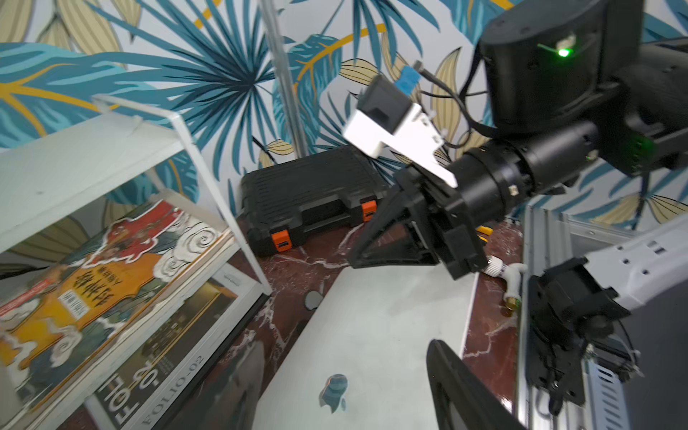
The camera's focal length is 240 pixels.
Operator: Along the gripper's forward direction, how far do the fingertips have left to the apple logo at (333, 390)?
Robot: Around 7.6 cm to go.
